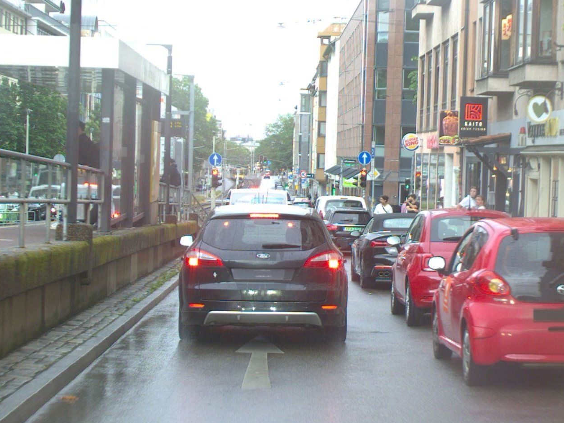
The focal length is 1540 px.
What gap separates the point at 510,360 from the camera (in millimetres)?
12732

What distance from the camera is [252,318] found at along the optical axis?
15303 mm

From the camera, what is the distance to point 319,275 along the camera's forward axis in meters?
15.4

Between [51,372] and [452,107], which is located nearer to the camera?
[51,372]

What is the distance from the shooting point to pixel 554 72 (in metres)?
29.4

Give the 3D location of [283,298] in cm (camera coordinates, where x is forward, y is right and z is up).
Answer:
(1529, 2, -86)

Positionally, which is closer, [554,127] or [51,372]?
[51,372]

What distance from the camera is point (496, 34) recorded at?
1439 inches

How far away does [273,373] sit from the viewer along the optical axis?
1457 centimetres

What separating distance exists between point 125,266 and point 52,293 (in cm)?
679

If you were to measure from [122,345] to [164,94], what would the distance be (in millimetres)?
13557

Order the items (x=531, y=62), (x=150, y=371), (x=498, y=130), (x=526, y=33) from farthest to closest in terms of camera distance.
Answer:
(x=498, y=130), (x=526, y=33), (x=531, y=62), (x=150, y=371)

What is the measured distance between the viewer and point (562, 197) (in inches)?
1198

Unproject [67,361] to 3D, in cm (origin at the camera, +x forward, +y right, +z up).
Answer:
(1345, -187, -130)

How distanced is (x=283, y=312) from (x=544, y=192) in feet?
57.4

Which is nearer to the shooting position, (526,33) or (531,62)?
(531,62)

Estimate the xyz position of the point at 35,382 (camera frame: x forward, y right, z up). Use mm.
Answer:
(11873, -1903, -1307)

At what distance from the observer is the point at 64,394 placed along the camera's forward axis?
38.7 ft

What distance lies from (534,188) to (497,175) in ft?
16.4

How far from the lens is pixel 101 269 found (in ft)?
60.0

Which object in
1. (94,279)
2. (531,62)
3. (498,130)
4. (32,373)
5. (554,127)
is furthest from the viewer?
(498,130)

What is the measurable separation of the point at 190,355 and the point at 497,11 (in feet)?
86.6

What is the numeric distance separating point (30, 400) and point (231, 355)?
196 inches
